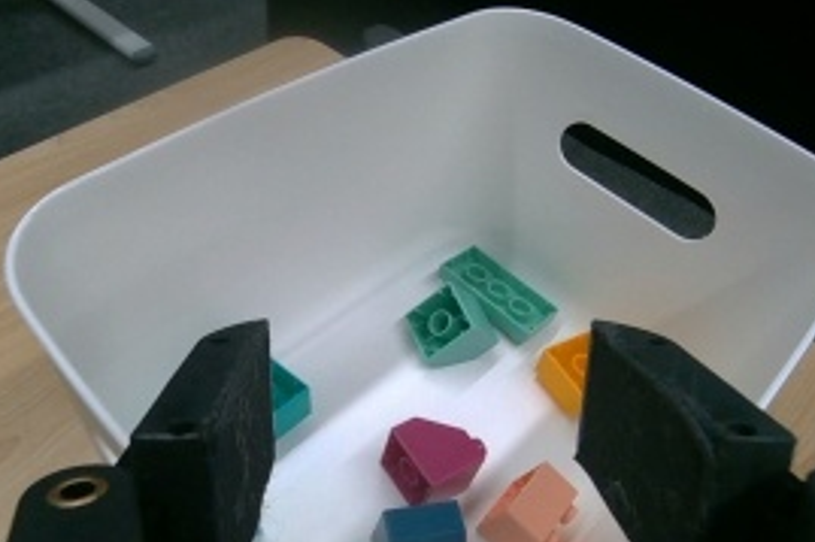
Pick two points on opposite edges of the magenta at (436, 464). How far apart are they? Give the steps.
True size ≈ 4.1 cm
Edges: (387, 452), (478, 474)
Size in pixels = √((478 - 387)² + (474 - 452)²) = 94 px
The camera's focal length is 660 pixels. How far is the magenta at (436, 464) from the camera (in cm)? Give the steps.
Distance from the camera = focal length × true size / size in pixels = 660 × 4.1 / 94 = 28.8 cm
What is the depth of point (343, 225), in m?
0.316
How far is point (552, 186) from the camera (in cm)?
33.7
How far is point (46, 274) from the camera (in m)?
0.192
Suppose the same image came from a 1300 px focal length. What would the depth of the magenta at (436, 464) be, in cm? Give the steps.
Distance from the camera = focal length × true size / size in pixels = 1300 × 4.1 / 94 = 56.7 cm
